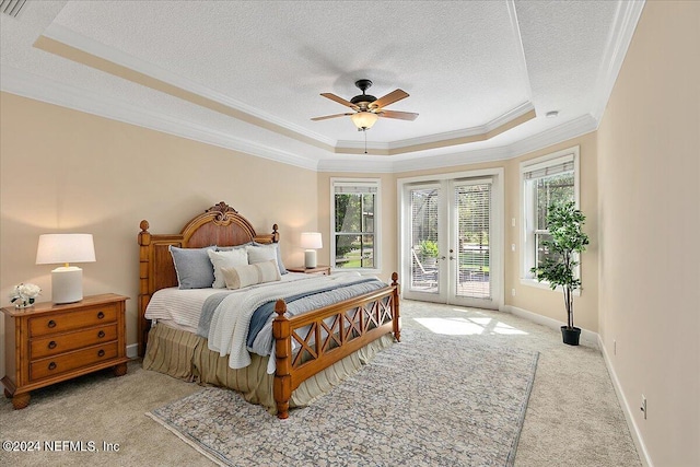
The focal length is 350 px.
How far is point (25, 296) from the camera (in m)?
2.70
